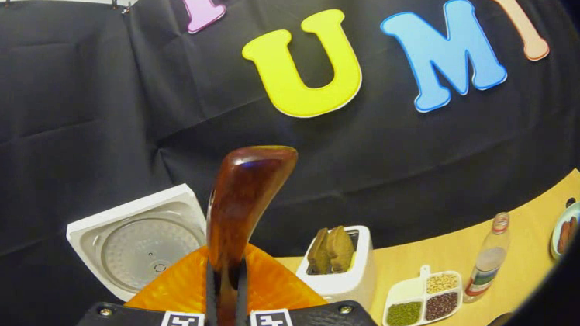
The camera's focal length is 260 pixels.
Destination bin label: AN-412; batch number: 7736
Question: I want to know how far the spot @ (x=344, y=269) is from the camera. Answer in meters. Just the number.
Answer: 0.397

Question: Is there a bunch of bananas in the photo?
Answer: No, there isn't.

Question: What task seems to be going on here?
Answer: The gripper seems to be handling a shiny brown wooden-looking object at a table set out with food and kitchen items.

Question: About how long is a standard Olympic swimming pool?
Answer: A standard Olympic swimming pool is 50 meters long.

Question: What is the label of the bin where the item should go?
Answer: AN-412

Question: Need the closer of the surface at (x=46, y=177) and the cooker lid @ (x=137, y=246) to the camera.
Answer: cooker lid @ (x=137, y=246)

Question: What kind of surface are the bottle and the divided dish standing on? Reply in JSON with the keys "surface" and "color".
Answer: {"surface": "table or countertop", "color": "light wood"}

Question: For this image, determine the depth of the surface at (x=396, y=114). Answer in meters. Just the number.
Answer: 0.637

